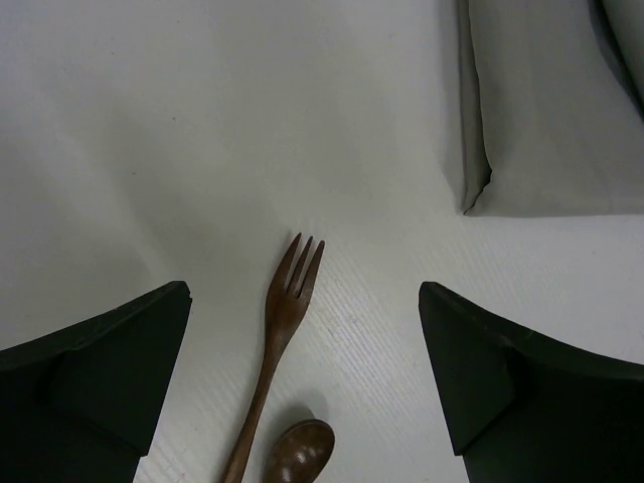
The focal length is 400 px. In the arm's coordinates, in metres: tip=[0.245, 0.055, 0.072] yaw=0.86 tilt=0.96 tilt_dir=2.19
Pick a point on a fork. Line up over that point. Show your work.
Fork: pixel (277, 342)
Spot straight below the gripper: (273, 281)
Offset right in the image ≈ 0.002 m
Offset up in the image ≈ -0.034 m
Image right, in the arm's axes = (cos(yaw), sin(yaw)) = (cos(0.86), sin(0.86)) = (0.652, 0.758)
Image up, in the arm's axes = (-sin(yaw), cos(yaw)) = (-0.758, 0.652)
Move = offset right * image right + offset up * image up = 0.002 * (0.652, 0.758) + (-0.034) * (-0.758, 0.652) = (0.027, -0.021) m
New position = tip + move = (0.245, 0.055) + (0.027, -0.021) = (0.272, 0.034) m
Length of the move = sqrt(0.027^2 + (-0.021)^2) = 0.034 m
Already lined up (within 0.02 m)? 0.034 >= 0.02, so no
